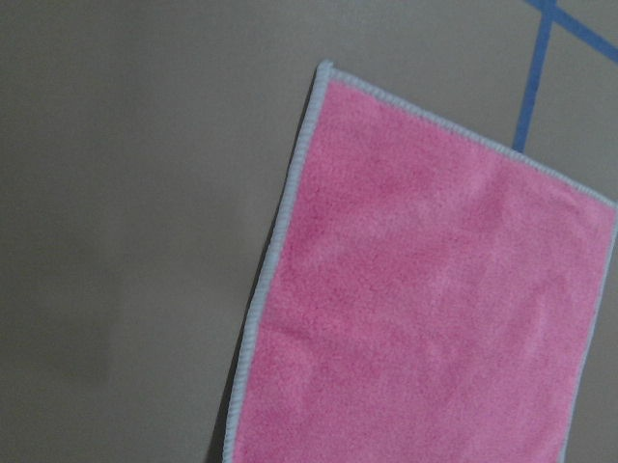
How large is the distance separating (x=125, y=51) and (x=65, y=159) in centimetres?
5.0

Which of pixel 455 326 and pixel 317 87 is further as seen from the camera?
pixel 455 326

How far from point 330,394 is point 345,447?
3.2 cm

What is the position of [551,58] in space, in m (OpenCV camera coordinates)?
(0.154, -0.111, 0.283)

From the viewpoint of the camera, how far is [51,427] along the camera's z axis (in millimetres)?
182

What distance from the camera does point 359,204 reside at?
0.751 ft

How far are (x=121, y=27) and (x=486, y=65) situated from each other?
0.197 meters

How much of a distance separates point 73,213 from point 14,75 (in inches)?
2.18

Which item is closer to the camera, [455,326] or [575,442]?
[455,326]

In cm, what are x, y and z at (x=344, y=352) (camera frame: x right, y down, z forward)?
(1.8, 6.1, 23.1)

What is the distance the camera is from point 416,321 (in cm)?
25.0

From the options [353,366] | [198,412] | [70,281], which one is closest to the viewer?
[70,281]

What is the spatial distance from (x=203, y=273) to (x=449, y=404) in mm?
167

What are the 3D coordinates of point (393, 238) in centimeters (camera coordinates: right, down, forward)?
(4.5, 0.3, 24.1)

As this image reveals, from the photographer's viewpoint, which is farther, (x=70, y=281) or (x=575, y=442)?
(x=575, y=442)

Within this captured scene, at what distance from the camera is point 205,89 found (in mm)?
197

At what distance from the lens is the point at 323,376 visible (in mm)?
227

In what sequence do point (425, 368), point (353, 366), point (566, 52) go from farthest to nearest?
point (566, 52)
point (425, 368)
point (353, 366)

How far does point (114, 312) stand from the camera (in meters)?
0.188

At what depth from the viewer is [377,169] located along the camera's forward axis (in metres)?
0.234

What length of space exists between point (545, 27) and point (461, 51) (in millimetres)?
72

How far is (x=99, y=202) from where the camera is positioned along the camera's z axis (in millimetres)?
183

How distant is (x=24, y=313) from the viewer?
17.5cm
